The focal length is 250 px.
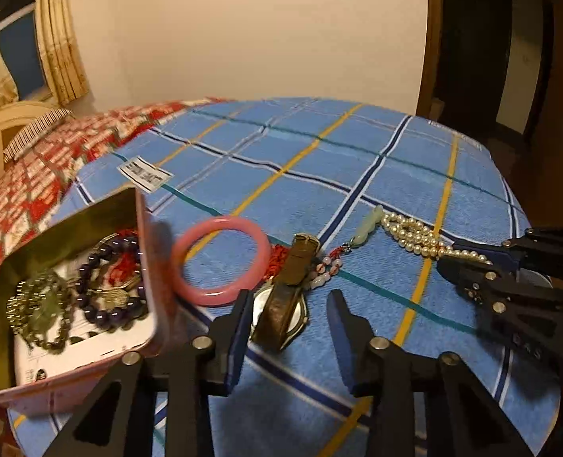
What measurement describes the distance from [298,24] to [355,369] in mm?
1374

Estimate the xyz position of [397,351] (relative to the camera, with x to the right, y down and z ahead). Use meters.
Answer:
(0.039, 0.041, 0.068)

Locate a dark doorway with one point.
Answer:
(474, 46)

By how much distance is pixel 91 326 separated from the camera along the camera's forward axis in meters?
0.13

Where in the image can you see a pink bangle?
(220,259)

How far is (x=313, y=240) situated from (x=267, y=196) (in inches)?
3.02

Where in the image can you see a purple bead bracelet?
[107, 277]

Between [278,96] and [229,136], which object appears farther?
[278,96]

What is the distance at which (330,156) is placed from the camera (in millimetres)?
253

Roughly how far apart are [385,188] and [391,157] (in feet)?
0.19

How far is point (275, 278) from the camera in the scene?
14.8 cm

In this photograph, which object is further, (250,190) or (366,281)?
(250,190)

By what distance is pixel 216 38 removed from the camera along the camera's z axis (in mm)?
1126

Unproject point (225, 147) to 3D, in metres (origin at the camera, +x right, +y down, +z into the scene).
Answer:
(-0.071, -0.102, 0.291)

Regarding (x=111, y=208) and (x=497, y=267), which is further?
(x=111, y=208)

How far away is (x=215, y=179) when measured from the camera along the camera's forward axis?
0.24m

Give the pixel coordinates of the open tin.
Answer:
[67,373]

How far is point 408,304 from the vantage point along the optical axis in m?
0.14

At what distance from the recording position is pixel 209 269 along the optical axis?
6.67 inches

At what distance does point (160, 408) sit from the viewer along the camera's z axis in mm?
98

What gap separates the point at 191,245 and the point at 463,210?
0.24 metres

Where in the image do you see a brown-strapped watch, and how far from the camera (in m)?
(283, 301), 0.134 m

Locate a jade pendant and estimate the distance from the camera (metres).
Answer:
[365,226], 0.181 metres
